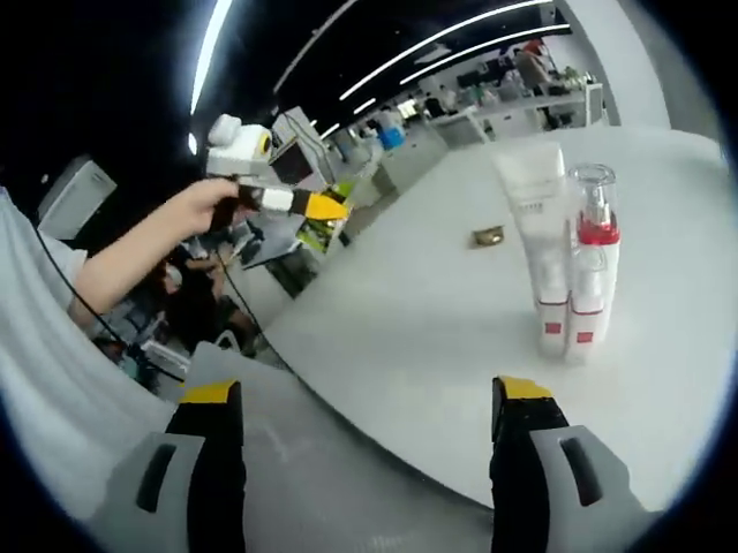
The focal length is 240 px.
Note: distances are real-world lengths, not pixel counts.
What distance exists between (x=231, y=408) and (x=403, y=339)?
27.8cm

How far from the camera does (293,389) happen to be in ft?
1.18

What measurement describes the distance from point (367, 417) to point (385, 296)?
0.22m

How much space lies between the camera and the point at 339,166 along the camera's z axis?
3797 mm

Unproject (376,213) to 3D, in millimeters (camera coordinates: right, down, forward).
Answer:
(153, -881, 3328)

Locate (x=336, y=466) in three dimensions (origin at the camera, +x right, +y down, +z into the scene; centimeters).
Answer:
(-3.4, 21.8, 21.7)

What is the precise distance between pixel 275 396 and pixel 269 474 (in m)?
0.14

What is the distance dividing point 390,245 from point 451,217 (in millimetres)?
164

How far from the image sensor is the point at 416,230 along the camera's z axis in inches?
22.79

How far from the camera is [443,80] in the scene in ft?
12.68

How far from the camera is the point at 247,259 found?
0.80 meters

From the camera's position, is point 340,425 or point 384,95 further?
point 384,95

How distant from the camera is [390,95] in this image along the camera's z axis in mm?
4562

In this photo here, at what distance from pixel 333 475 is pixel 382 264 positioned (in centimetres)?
42.0

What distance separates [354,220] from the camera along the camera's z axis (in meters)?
3.62

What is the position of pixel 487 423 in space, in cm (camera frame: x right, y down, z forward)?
(11.4, 13.7, 17.7)

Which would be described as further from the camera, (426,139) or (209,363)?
(426,139)

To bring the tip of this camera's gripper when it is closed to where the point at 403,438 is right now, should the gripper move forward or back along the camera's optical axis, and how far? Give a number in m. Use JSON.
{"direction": "forward", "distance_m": 0.084}

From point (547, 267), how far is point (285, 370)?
1.442ft

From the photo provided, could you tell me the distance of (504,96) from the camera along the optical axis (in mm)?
2639

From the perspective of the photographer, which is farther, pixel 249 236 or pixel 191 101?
pixel 191 101

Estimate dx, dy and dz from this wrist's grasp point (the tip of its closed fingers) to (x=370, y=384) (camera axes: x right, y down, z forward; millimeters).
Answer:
(-5, 84, 169)

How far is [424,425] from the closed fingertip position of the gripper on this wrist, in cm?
13.8

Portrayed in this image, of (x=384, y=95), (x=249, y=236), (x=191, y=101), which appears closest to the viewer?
(x=249, y=236)

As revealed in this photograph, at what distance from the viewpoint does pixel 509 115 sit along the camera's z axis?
1597 mm

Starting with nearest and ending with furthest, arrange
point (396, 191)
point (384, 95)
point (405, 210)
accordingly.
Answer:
point (405, 210) → point (396, 191) → point (384, 95)

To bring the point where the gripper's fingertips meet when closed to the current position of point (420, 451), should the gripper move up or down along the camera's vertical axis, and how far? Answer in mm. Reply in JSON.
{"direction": "down", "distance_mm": 115}
